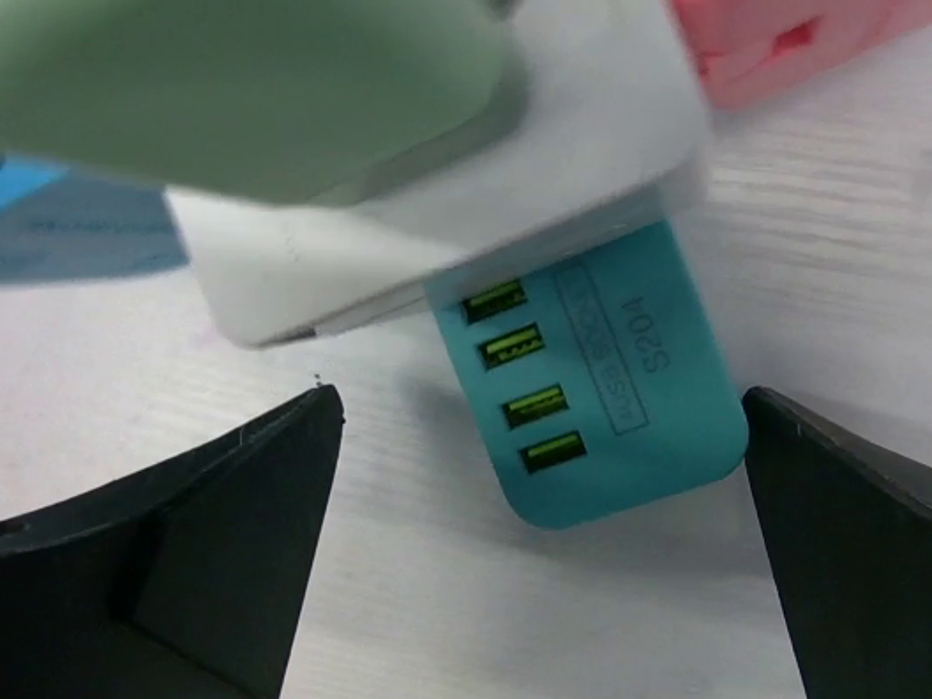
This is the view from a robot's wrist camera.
Measured sideways from the fingers, the position of the teal socket strip is 1 cm to the right.
The teal socket strip has a depth from the camera of 13 cm.
